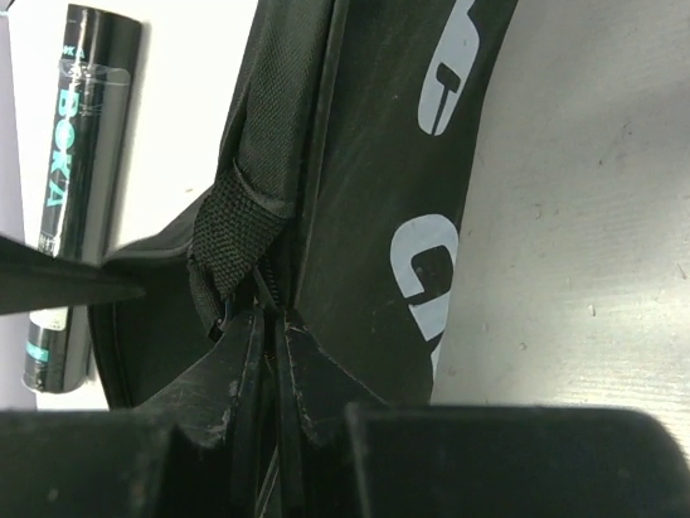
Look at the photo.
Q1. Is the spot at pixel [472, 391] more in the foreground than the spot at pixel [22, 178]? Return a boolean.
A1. True

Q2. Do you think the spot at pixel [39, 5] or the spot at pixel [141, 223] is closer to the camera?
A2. The spot at pixel [141, 223]

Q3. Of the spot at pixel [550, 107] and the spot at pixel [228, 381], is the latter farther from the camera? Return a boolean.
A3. False

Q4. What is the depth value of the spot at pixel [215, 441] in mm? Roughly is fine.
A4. 40 mm

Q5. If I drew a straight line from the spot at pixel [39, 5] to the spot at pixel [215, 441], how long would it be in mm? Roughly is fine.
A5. 802 mm

